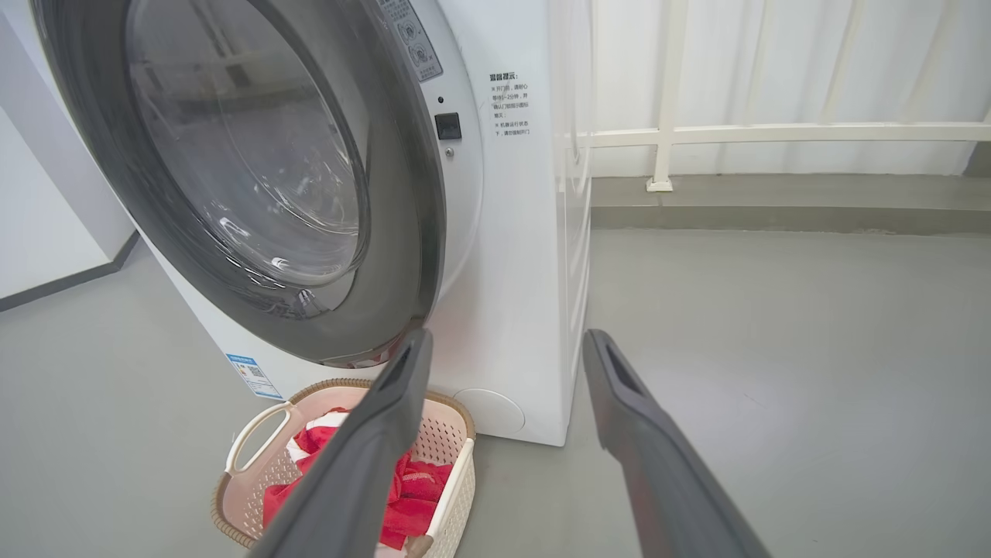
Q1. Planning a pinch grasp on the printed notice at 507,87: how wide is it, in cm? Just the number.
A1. 3.2

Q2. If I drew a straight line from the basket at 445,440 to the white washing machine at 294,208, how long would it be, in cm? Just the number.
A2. 37.7

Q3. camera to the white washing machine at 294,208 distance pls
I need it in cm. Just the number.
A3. 48.7

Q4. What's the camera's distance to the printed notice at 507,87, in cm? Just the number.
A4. 30.3

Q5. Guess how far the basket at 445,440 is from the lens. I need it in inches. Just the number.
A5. 21.5

